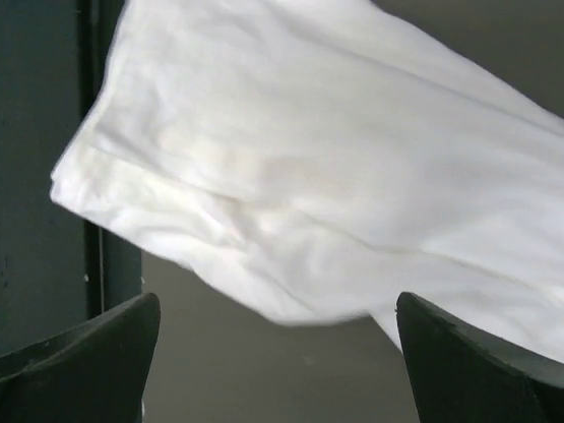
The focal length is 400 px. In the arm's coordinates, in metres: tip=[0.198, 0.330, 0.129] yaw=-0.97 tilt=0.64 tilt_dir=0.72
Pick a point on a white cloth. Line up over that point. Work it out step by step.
White cloth: pixel (304, 152)
Going straight down, the gripper lands at: (294, 242)
Gap right in the image ≈ 0.004 m
Gap up in the image ≈ 0.054 m
Image right, in the arm's axes = (cos(yaw), sin(yaw)) = (cos(-0.97), sin(-0.97)) = (0.565, -0.825)
Image up, in the arm's axes = (-sin(yaw), cos(yaw)) = (0.825, 0.565)
Move = gap right * image right + gap up * image up = 0.004 * (0.565, -0.825) + 0.054 * (0.825, 0.565) = (0.047, 0.027) m
New position = tip + move = (0.198, 0.330) + (0.047, 0.027) = (0.245, 0.357) m
Distance to move = sqrt(0.047^2 + 0.027^2) = 0.054 m
Lined up before moving (within 0.02 m)? 0.054 >= 0.02, so no
